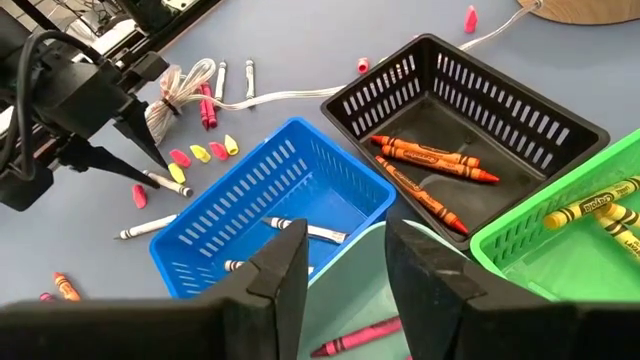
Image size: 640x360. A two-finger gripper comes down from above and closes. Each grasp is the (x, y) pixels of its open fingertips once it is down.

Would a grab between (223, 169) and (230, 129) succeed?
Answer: Yes

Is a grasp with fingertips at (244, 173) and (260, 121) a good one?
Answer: No

